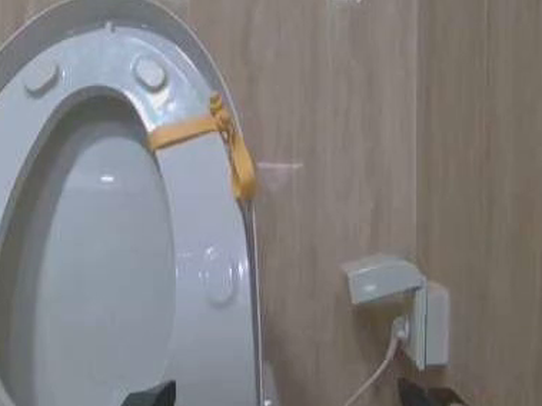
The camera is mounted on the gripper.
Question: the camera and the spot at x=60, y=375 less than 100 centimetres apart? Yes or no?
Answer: Yes

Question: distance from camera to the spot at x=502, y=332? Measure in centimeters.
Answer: 53.0

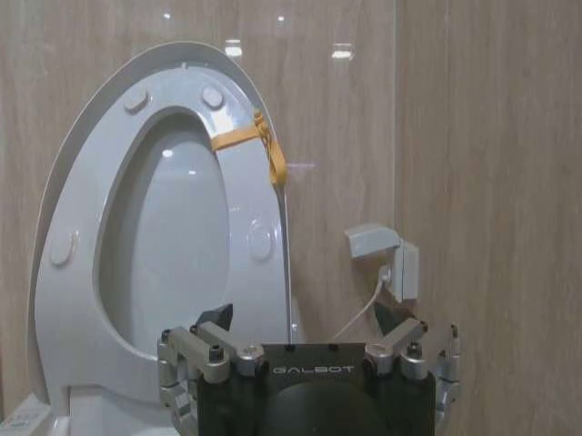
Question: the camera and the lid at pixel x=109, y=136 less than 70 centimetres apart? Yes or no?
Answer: Yes

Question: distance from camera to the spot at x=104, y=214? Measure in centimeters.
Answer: 45.0

